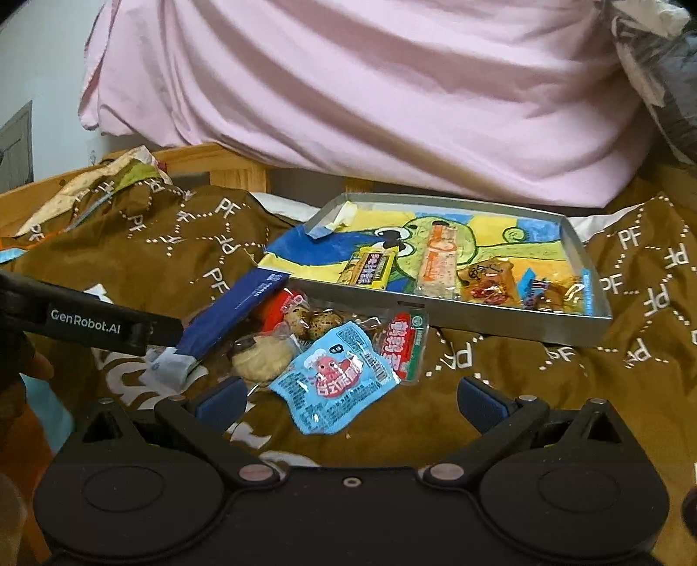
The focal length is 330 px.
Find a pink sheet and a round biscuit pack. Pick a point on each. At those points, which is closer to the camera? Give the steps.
Pink sheet: pixel (370, 86), depth ~ 42.4 cm
Round biscuit pack: pixel (262, 359), depth ~ 23.8 cm
Depths: 23.8 < 42.4
Closer: round biscuit pack
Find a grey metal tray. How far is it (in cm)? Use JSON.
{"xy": [514, 324], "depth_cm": 25.0}
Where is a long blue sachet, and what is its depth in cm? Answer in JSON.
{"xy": [235, 311], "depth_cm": 26.7}
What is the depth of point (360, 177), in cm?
48.1
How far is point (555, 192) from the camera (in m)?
0.410
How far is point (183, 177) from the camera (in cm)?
54.6
